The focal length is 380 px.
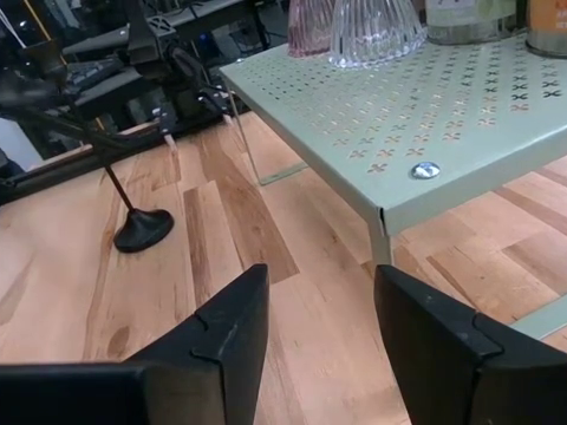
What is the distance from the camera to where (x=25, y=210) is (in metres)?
0.60

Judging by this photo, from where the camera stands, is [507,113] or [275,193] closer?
[507,113]

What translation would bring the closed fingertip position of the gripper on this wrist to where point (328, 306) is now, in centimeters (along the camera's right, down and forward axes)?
(2.0, 4.8, 16.5)

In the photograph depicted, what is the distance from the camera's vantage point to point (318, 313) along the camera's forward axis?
0.890 ft

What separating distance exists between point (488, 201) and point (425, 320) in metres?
0.28

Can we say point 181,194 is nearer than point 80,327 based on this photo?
No

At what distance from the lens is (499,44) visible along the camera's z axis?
0.22 metres

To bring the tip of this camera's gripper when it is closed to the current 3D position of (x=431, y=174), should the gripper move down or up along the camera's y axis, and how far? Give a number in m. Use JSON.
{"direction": "up", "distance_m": 0.032}

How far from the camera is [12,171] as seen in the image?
70.4 cm

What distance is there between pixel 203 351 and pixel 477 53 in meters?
0.23

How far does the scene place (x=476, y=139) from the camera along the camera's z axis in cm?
14.0

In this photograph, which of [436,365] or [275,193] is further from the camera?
[275,193]

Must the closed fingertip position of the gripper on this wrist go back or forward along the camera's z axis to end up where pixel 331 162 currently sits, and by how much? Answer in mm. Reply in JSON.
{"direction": "forward", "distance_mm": 47}

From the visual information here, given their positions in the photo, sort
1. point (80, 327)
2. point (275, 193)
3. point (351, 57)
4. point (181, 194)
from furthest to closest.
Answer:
1. point (181, 194)
2. point (275, 193)
3. point (80, 327)
4. point (351, 57)

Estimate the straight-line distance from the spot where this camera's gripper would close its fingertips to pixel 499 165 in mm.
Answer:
74

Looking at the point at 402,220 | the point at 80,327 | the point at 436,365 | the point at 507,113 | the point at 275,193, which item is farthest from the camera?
the point at 275,193

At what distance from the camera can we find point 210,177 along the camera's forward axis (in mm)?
507

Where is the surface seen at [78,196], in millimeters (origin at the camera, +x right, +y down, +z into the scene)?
(-311, -24, 586)

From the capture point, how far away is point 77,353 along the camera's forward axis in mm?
307

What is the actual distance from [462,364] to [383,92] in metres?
0.17

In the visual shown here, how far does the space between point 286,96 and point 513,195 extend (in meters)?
0.21

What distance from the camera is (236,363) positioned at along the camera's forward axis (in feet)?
0.22

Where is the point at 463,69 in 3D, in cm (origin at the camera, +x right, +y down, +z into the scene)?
(9.7, -7.7, 20.2)

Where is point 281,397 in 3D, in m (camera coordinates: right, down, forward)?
(-0.001, 0.110, 0.227)

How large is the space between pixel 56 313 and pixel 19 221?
0.29m

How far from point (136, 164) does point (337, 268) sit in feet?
1.45

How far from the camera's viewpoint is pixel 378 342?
0.781 ft
